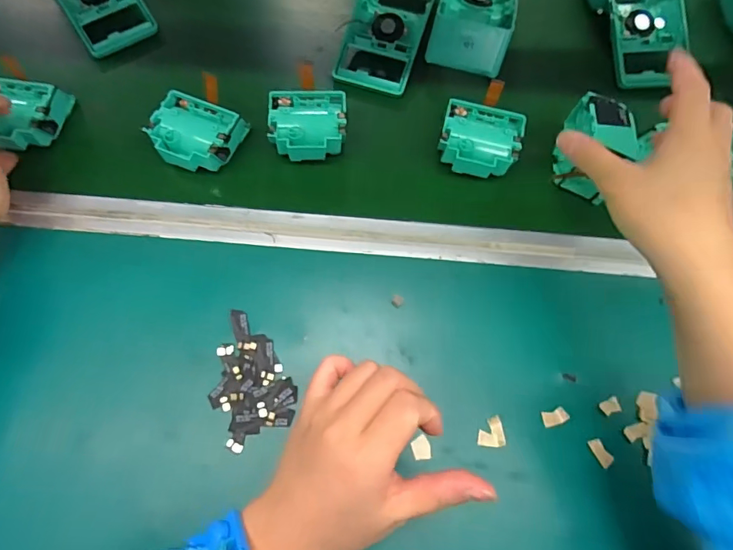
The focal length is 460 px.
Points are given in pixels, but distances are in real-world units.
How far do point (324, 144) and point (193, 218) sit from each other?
14.1cm

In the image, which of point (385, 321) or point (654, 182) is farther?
point (385, 321)

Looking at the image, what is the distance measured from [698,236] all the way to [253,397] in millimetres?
320

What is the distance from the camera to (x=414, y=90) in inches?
19.81

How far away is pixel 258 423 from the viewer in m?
0.367

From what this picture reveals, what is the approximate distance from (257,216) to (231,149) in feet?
0.257

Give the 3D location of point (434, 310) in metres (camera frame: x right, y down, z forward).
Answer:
(0.058, 0.030, 0.413)

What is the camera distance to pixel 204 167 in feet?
1.435

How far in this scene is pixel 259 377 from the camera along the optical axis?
1.238ft

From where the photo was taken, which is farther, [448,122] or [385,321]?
[448,122]

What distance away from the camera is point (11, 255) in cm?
40.4

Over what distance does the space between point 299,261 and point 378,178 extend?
13.0 centimetres

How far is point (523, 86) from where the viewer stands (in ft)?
1.792

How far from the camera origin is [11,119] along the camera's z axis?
1.393 ft

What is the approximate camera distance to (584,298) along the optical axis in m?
0.421

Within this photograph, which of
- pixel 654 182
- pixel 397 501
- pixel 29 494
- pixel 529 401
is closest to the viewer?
pixel 397 501

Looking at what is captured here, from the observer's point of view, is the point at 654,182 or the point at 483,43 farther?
the point at 483,43

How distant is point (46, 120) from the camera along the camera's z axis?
428 millimetres

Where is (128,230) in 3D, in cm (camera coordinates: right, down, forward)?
(-22.2, -4.2, 41.3)

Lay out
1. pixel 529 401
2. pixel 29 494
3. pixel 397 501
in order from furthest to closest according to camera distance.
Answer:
pixel 29 494
pixel 529 401
pixel 397 501

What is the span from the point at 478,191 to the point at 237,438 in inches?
12.79

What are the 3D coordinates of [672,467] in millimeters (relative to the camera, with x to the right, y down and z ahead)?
(184, 116, 304)

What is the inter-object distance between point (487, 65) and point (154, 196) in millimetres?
370
